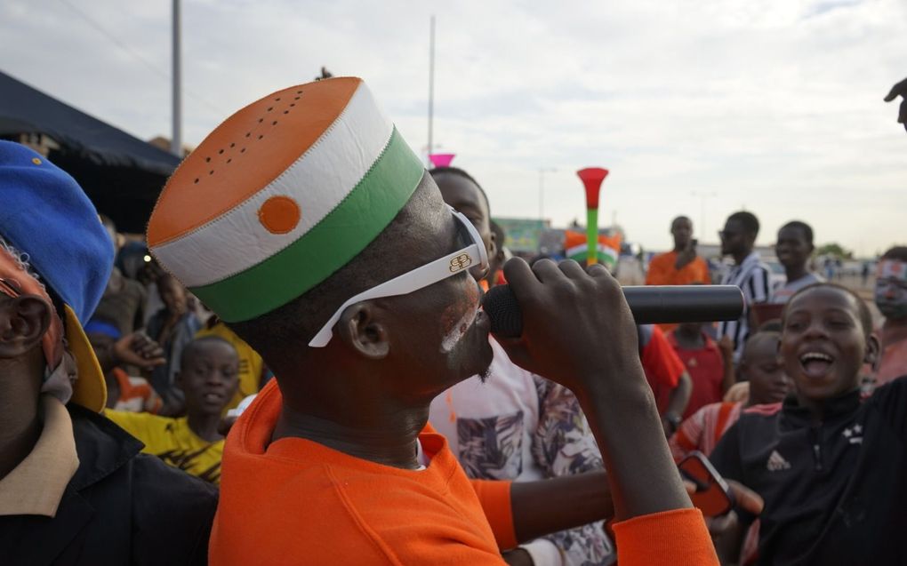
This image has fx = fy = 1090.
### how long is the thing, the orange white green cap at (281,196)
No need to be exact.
190 mm.

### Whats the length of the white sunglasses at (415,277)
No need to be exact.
150 mm.

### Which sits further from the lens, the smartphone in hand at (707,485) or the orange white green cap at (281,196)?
The smartphone in hand.

